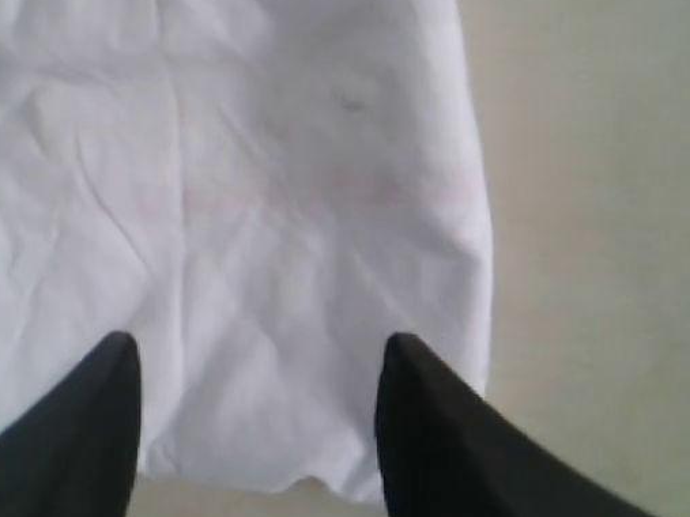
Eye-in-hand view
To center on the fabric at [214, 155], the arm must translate left.
